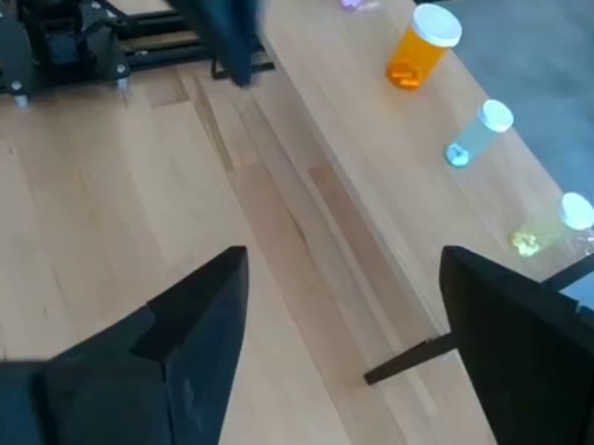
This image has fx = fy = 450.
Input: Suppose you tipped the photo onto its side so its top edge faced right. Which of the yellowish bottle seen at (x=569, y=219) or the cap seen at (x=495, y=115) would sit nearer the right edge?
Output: the cap
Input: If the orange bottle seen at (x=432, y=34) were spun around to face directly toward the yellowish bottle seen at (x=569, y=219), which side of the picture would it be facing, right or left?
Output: right
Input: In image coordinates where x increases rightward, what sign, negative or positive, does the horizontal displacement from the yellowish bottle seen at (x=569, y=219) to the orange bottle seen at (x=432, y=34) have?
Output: negative
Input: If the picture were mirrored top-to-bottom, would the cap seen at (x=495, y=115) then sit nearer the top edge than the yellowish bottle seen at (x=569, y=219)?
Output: no
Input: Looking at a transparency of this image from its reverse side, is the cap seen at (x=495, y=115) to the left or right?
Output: left
